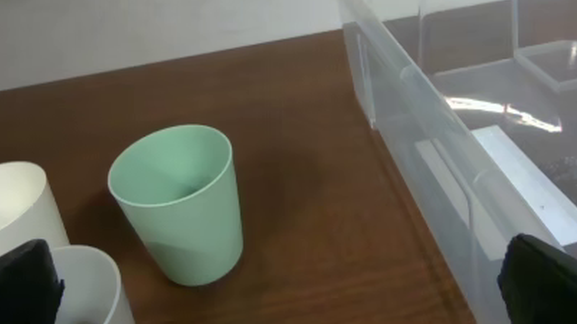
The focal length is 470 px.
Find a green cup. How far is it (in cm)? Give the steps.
Pixel: (173, 173)
Endpoints: (150, 134), (232, 266)
Size in pixels = √((232 - 150)² + (266 - 134)²) = 155 px
True size ≈ 10.3 cm
Distance from the camera = focal length · true size / size in pixels = 470 · 10.3 / 155 = 31.2 cm
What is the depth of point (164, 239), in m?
0.272
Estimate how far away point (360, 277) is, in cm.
29.6
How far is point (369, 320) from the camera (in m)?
0.270
